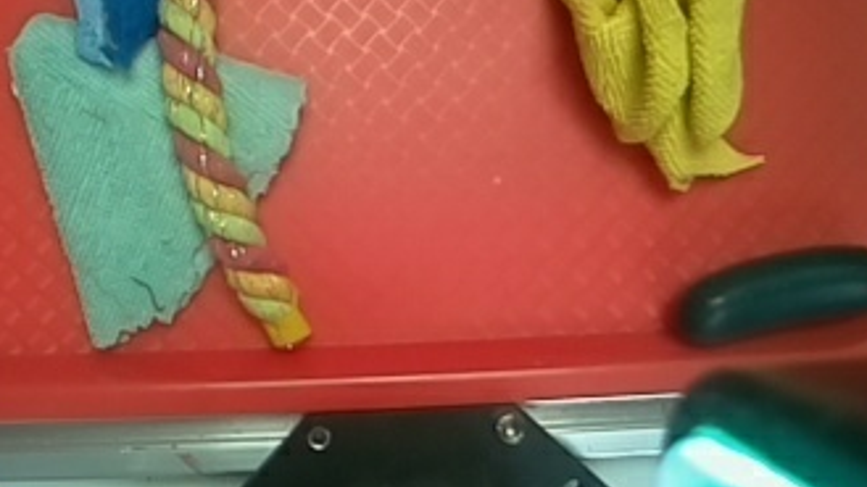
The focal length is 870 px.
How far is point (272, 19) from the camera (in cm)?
28.6
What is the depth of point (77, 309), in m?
0.283
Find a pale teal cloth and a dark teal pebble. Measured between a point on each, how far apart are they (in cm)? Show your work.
Pale teal cloth: at (119, 198), depth ≈ 27.5 cm
Dark teal pebble: at (786, 293), depth ≈ 27.1 cm
Gap in the image plane ≈ 21.3 cm
Depth gap = 27.5 − 27.1 = 0.4 cm
Distance = √(gap in the image plane² + depth gap²) = √(21.3² + 0.4²) = 21.3 cm
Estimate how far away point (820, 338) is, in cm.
27.6
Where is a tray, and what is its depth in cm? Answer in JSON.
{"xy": [343, 367], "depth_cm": 27.2}
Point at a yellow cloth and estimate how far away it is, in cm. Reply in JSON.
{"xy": [660, 27], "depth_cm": 24.3}
